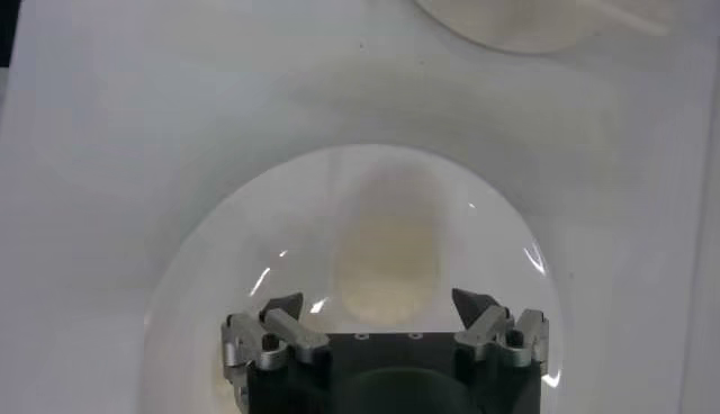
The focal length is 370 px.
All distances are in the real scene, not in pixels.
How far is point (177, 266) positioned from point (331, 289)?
0.342ft

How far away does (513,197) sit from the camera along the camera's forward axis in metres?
0.316

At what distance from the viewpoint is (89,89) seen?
23.8 cm

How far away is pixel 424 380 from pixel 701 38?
460 millimetres

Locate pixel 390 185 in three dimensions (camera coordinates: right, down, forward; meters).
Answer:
(0.020, -0.021, 0.269)

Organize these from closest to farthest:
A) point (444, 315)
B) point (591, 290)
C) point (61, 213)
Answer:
point (61, 213) < point (444, 315) < point (591, 290)

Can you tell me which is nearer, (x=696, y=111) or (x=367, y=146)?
(x=367, y=146)

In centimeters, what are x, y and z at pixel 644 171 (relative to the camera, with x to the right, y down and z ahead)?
(26.9, -4.0, 35.1)

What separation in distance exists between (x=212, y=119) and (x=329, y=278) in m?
0.139

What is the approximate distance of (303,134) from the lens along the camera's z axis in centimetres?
27.2

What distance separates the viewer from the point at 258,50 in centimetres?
26.4

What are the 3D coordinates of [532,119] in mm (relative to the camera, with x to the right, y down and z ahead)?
(148, -82, 321)

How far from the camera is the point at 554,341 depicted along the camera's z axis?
1.000 ft

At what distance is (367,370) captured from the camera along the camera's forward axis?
0.141 metres

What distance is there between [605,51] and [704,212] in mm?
193

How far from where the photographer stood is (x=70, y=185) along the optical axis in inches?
9.25

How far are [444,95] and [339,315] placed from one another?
19.3 centimetres

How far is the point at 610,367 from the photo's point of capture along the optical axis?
341 mm

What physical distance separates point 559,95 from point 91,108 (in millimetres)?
365

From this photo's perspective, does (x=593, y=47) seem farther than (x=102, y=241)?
Yes

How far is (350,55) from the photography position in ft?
0.922

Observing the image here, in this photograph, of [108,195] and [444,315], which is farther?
[444,315]

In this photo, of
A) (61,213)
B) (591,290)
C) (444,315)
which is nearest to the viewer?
(61,213)
